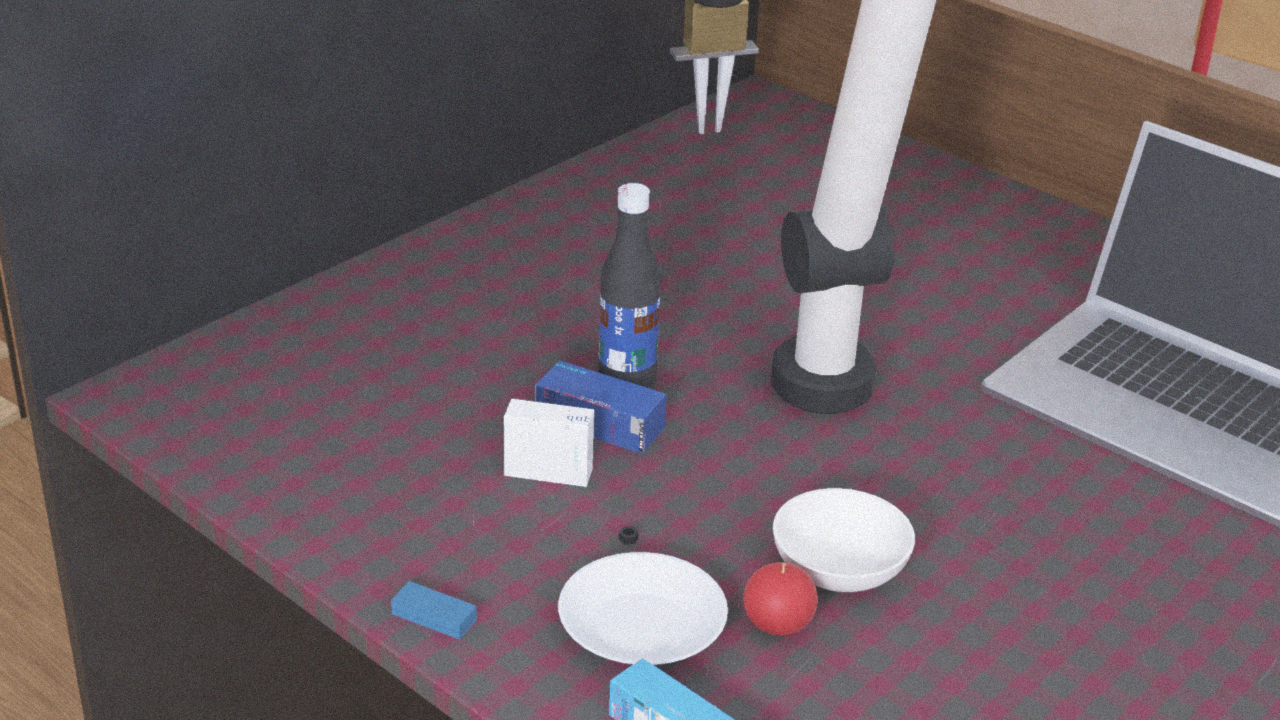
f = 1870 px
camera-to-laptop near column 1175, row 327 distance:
7 feet
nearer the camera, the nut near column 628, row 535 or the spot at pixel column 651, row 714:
The spot at pixel column 651, row 714
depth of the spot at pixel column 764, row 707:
5 feet
